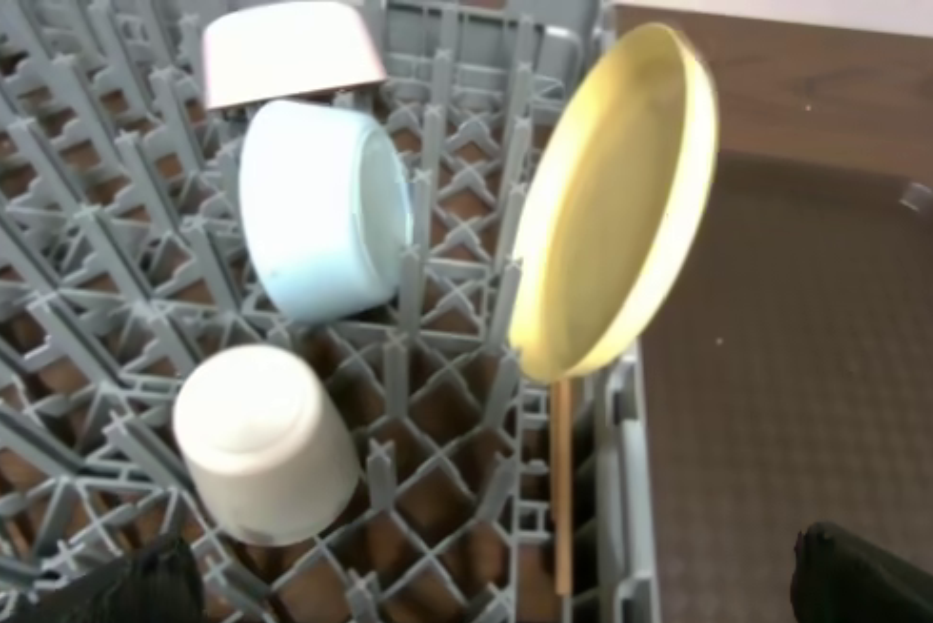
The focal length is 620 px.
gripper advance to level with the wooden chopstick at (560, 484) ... 19.3 centimetres
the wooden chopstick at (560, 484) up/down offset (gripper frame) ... down by 14.0 centimetres
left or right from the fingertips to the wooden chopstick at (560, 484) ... right
